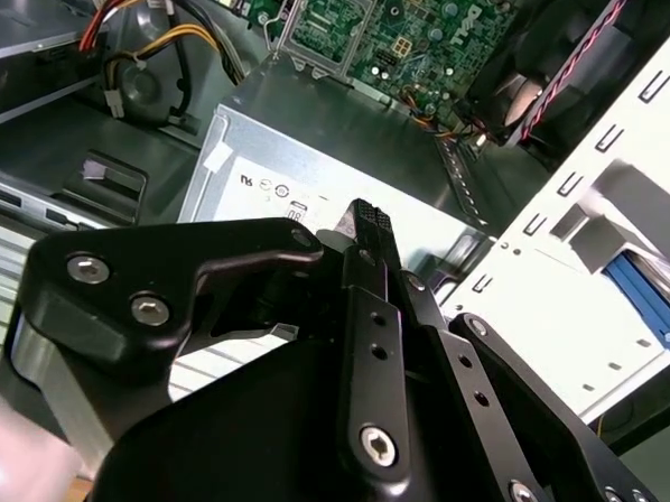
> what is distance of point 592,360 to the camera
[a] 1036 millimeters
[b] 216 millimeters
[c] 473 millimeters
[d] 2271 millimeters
[c]
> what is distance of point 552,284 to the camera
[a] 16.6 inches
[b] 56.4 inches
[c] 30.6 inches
[a]
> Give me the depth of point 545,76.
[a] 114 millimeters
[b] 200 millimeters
[b]
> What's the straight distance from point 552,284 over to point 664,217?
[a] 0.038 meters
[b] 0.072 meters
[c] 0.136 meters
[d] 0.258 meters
[c]
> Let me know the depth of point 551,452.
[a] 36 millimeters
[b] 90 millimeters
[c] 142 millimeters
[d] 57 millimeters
[b]
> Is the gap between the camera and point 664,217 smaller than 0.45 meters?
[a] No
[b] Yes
[b]
